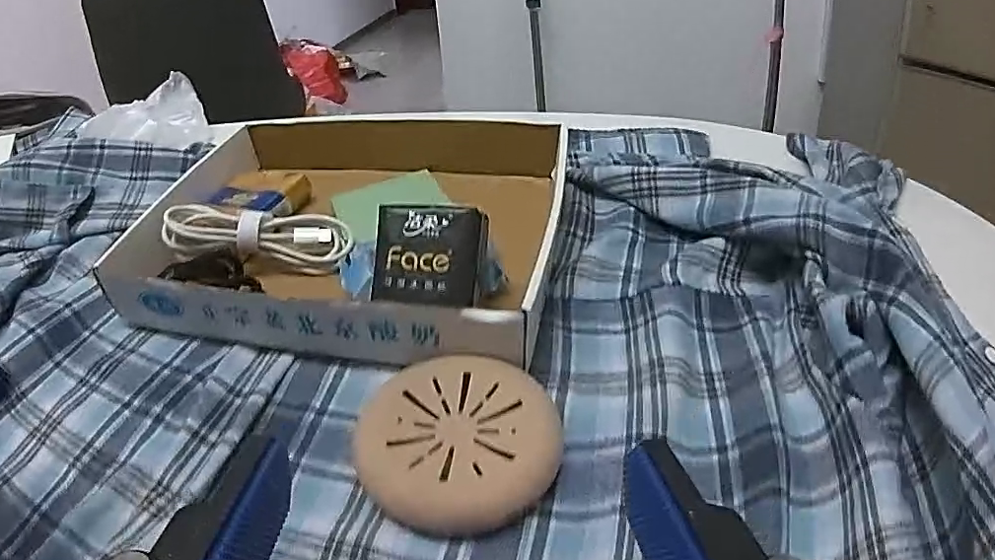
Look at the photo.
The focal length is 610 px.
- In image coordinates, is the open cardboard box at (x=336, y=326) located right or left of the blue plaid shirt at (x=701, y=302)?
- left
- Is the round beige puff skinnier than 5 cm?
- no
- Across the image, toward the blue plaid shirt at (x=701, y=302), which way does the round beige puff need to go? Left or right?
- right
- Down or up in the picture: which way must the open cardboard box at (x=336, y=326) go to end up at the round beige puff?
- down
